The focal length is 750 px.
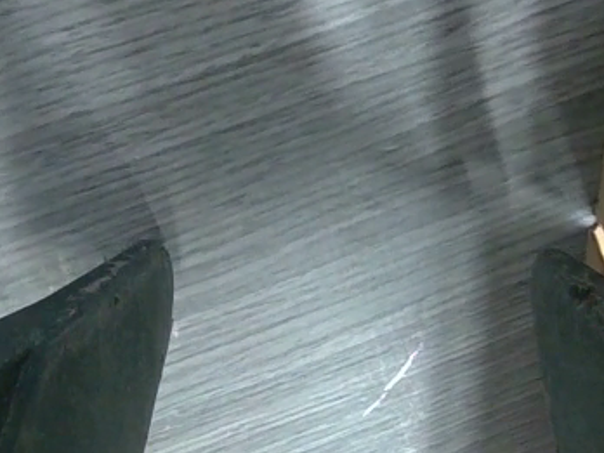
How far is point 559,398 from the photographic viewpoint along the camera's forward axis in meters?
0.12

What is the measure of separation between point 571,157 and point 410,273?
0.04m

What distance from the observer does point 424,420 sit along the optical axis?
195mm

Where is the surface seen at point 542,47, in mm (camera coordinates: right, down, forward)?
(48, -36, 144)

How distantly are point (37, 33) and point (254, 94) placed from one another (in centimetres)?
3.8

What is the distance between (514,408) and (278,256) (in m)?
0.08

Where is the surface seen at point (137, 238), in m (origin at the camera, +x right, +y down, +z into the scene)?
(-0.032, 0.002, 0.151)

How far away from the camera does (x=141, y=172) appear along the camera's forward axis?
0.14m

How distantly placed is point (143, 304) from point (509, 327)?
94mm

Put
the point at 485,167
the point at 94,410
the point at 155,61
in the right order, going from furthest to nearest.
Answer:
the point at 485,167, the point at 155,61, the point at 94,410

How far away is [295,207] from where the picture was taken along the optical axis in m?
0.15

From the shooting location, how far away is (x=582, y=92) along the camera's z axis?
151 millimetres

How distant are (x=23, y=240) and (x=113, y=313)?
0.04 m

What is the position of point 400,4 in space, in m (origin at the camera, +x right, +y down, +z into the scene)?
(0.018, -0.041, 0.134)

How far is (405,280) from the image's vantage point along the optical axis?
0.555 ft

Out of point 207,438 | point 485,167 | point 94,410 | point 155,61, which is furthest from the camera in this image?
point 207,438

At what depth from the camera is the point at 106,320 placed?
0.11m

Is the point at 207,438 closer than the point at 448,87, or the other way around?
the point at 448,87

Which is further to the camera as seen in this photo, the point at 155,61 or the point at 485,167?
the point at 485,167

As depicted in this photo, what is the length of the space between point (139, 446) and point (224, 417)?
1.99 inches

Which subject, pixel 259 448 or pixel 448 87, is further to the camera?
pixel 259 448

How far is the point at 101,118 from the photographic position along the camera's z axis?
0.14m

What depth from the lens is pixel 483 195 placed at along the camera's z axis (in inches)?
6.32
